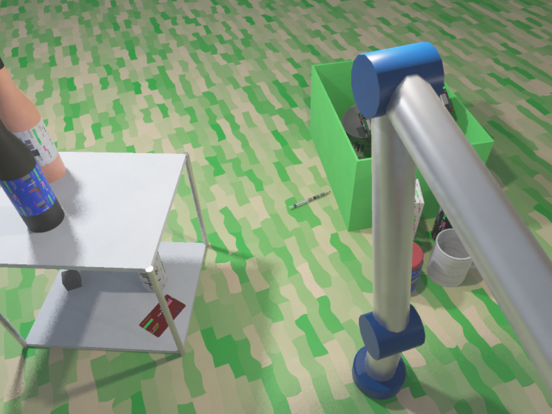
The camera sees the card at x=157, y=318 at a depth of nine hundred twenty-three millimetres.
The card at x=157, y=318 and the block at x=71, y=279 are two hundred ten millimetres apart.
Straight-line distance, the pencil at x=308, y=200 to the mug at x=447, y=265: three hundred seventy-seven millimetres.
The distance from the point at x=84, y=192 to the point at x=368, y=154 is seven hundred seventy-one millimetres.
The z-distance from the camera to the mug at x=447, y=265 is nine hundred eighteen millimetres.
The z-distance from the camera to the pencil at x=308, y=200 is one thousand one hundred forty-eight millimetres.
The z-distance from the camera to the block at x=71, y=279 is nine hundred sixty millimetres.
